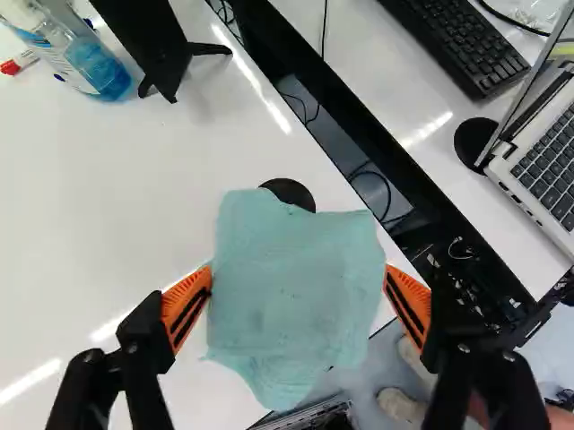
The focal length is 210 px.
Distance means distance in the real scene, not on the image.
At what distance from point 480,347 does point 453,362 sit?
18 millimetres

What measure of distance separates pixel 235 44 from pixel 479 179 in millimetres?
413

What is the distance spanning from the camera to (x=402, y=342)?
92.1cm

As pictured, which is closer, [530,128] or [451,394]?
[451,394]

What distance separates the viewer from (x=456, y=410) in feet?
0.257

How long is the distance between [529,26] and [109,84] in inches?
26.47

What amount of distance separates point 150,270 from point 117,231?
7.1 centimetres

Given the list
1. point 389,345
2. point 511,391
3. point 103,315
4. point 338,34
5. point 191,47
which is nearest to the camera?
point 511,391

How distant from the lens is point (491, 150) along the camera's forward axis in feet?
0.846

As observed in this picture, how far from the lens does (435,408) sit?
0.080 metres

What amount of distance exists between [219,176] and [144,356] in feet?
0.765

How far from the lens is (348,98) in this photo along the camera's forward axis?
32.2cm

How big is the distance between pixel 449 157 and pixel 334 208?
175mm

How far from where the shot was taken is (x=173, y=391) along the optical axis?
0.782 ft

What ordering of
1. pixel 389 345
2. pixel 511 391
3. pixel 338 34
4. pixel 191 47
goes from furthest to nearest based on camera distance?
pixel 389 345 > pixel 338 34 > pixel 191 47 > pixel 511 391

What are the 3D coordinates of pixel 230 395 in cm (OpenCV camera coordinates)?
(-7.3, 19.3, 23.8)

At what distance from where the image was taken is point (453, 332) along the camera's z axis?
10.5cm

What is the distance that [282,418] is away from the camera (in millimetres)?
753

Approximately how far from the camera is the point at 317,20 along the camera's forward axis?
1.111 feet

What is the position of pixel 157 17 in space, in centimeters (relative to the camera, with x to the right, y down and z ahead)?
(-13.9, -20.8, 20.9)

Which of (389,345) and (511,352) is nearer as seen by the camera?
(511,352)

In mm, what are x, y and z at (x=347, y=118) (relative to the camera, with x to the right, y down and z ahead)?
(84, -167, 341)

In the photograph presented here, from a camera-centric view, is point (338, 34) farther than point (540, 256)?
Yes
